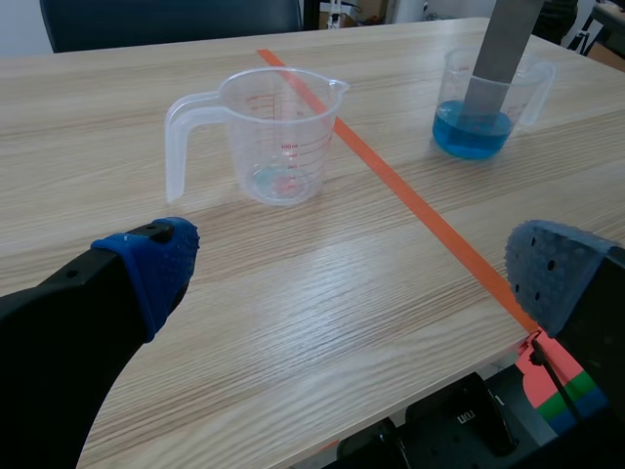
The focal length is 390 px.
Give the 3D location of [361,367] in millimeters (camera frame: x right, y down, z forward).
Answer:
(28, 76, 230)

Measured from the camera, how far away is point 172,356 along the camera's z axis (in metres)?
0.226

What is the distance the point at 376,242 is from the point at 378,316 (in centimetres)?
6.9

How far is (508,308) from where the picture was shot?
0.884 ft

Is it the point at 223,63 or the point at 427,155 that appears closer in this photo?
the point at 427,155

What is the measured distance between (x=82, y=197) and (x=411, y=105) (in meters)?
0.385

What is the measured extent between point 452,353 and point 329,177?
19.5 cm

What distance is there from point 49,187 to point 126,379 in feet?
0.678

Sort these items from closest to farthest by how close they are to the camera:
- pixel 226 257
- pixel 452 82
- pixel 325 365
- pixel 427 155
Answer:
pixel 325 365 < pixel 226 257 < pixel 452 82 < pixel 427 155

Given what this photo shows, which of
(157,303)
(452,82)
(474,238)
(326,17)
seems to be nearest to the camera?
(157,303)

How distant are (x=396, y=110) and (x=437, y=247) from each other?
0.233 metres

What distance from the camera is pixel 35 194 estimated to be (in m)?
0.317

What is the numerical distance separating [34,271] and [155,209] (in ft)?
0.308

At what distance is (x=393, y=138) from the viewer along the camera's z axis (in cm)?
42.5

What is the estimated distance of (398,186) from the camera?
14.27 inches

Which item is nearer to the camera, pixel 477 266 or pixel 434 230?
pixel 477 266

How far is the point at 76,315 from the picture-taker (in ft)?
0.227

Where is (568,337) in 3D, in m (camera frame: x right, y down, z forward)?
(0.059, 0.023, 0.089)

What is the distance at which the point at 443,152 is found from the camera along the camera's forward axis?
0.410 meters

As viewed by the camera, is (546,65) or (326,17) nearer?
(546,65)

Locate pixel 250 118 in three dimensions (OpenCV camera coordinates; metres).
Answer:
(-0.044, -0.082, 0.257)

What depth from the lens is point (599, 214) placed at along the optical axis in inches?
13.98

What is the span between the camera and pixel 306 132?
26.9 cm
